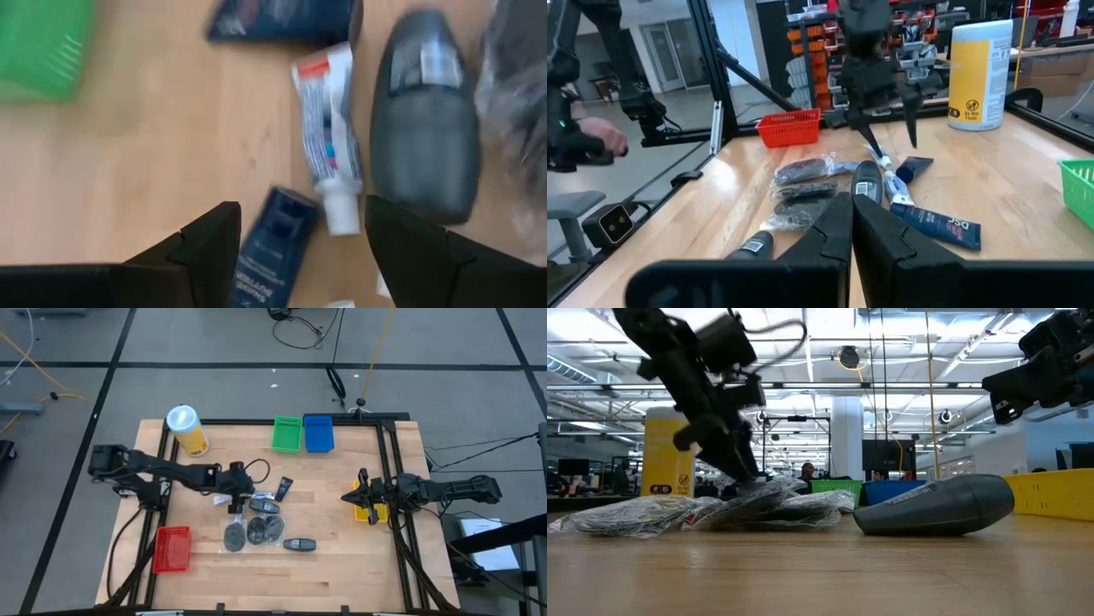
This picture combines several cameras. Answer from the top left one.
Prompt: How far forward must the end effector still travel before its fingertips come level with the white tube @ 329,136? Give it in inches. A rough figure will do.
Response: 1 inch

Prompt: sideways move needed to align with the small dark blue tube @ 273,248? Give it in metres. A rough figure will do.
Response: 0.01 metres left

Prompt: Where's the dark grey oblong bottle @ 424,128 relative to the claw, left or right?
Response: right

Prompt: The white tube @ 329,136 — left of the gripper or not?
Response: no

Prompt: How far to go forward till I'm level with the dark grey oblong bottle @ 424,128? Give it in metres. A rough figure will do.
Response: 0.01 metres

